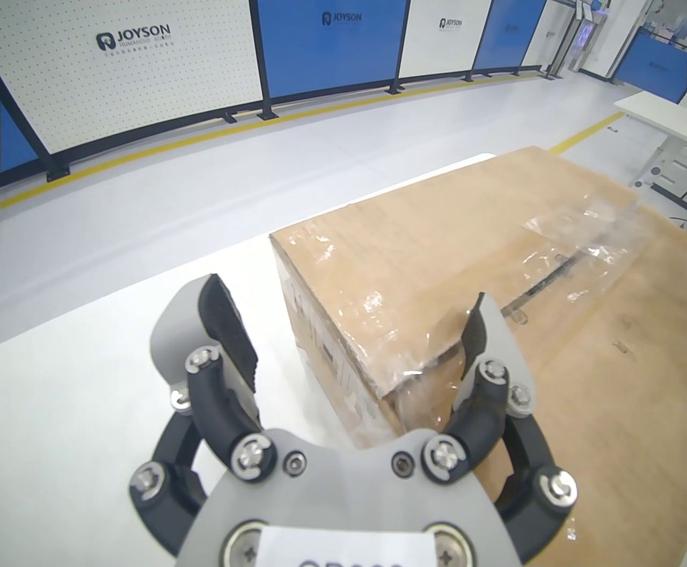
Query: i need the depth for pixel (350, 267)
Result: 0.14 m.
Query: Could you estimate how far pixel (123, 286) is from the camera?
Result: 1.01 m.
Query: Work out how far pixel (483, 108) is from pixel (350, 267).
Result: 3.31 m.
Query: Can you tell how far pixel (96, 89) is from the camera?
Result: 1.33 m.
Query: Depth comparison between pixel (231, 101) and pixel (483, 108): which is farther?
Result: Pixel (483, 108).
